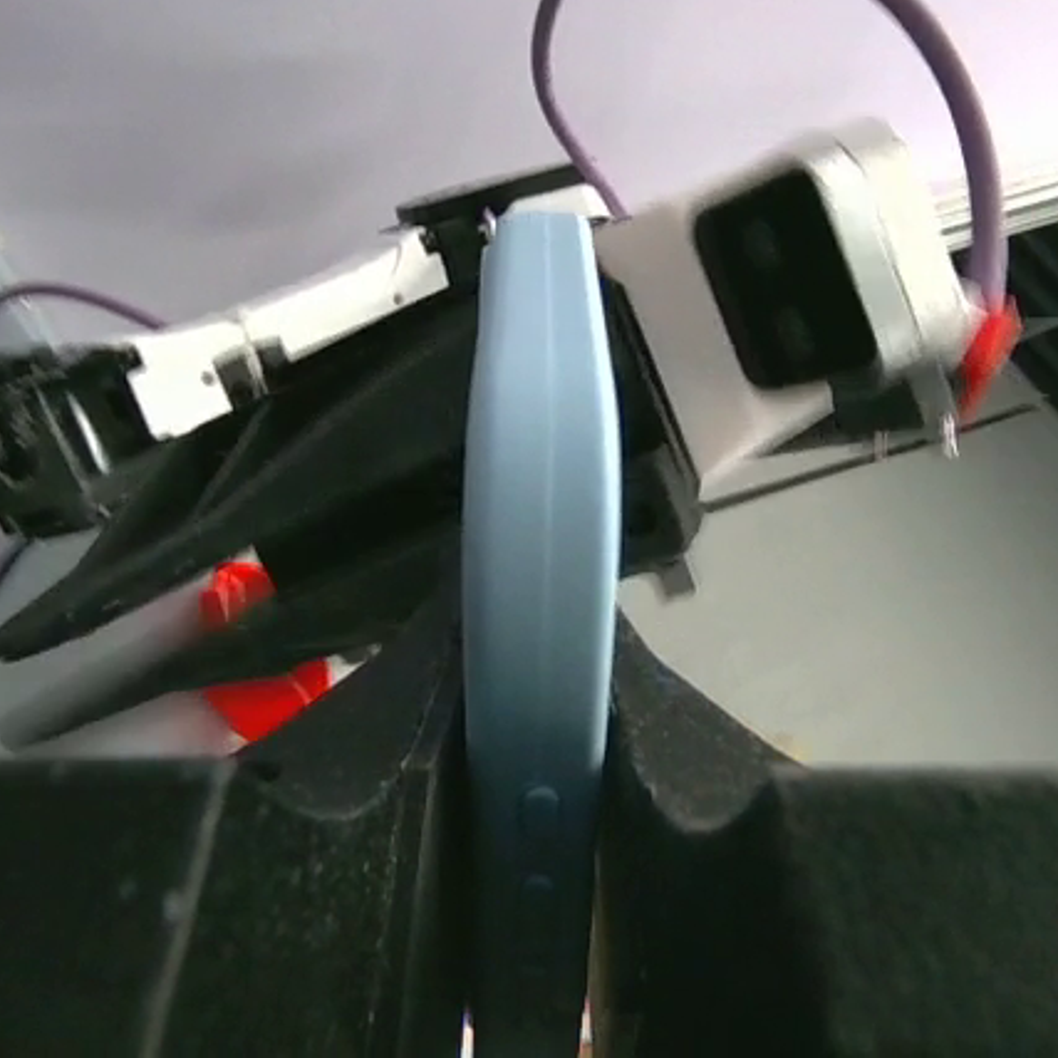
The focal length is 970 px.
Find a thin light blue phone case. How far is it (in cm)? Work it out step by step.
Location: (541, 501)
Edge pixels: (464, 635), (613, 635)
Size in the image = 613 - 464 = 149 px
Real size ≈ 1.3 cm
Distance = focal length * real size / size in the image = 970 * 1.3 / 149 = 8.5 cm
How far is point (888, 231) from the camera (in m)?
0.167
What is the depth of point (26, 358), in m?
0.427
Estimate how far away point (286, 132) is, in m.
0.675
